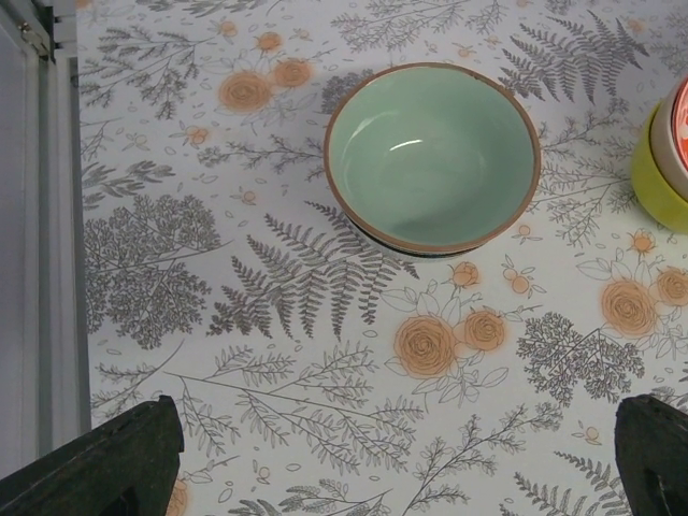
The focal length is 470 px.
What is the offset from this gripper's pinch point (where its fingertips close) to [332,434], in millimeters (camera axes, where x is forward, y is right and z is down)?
(182, -17, 70)

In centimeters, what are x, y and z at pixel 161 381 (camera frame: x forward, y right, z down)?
(29.0, -10.9, 7.4)

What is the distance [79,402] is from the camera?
11.92 inches

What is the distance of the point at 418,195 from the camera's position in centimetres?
29.5

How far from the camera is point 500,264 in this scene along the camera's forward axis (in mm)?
317

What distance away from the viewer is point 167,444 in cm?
9.4

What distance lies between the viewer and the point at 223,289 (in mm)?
311

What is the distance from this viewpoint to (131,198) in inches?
13.22

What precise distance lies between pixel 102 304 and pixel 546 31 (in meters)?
0.417

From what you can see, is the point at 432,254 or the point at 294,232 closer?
the point at 432,254

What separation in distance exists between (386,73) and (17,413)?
325mm

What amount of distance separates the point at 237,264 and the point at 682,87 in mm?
305

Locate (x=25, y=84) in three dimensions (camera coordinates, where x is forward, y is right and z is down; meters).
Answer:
(0.429, -0.277, -0.152)

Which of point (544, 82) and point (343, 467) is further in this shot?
point (544, 82)

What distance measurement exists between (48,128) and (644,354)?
495 mm

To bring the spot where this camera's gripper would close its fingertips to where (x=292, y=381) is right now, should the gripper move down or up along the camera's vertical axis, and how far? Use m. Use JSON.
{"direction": "down", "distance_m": 0.041}

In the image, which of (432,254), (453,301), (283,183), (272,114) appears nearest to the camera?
(432,254)

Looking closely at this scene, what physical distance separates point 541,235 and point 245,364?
0.221 metres

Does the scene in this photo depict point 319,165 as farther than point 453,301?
Yes

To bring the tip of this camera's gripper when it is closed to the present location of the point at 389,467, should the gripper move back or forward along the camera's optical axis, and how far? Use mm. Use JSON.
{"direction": "forward", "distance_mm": 175}

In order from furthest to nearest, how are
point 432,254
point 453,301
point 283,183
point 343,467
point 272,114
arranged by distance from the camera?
1. point 272,114
2. point 283,183
3. point 453,301
4. point 343,467
5. point 432,254

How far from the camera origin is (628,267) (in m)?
0.315

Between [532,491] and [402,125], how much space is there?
0.770 feet

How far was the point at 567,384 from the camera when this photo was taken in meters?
0.286

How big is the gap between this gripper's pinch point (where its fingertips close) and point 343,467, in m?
0.196

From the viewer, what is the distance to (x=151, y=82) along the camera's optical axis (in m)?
0.374

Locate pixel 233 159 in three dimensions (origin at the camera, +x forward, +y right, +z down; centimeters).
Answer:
(34.8, -8.0, -7.2)
